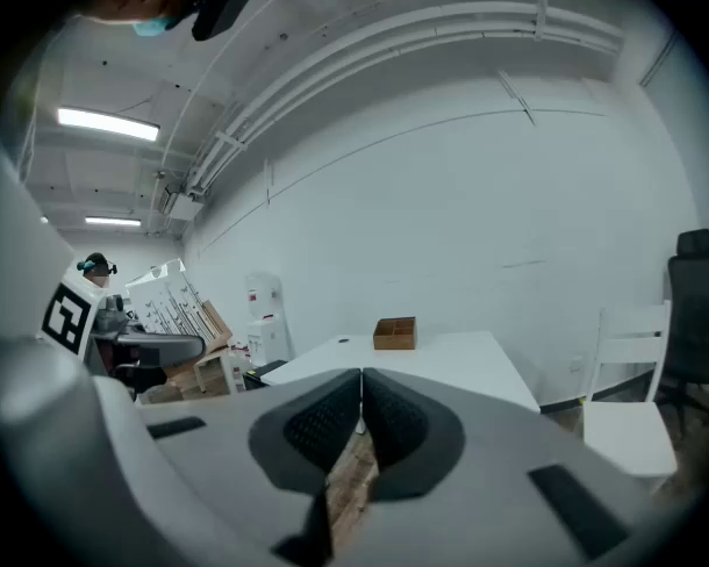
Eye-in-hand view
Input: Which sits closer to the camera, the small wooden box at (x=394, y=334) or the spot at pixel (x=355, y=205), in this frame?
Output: The small wooden box at (x=394, y=334)
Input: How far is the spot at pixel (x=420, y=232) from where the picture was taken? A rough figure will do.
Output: 106 centimeters
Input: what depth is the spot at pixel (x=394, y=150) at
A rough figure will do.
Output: 110 centimeters
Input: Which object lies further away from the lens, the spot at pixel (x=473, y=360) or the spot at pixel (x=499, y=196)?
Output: The spot at pixel (x=499, y=196)
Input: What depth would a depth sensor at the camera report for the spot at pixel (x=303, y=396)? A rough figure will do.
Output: 7 centimeters
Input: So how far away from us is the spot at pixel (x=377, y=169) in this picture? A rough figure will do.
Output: 117 centimeters
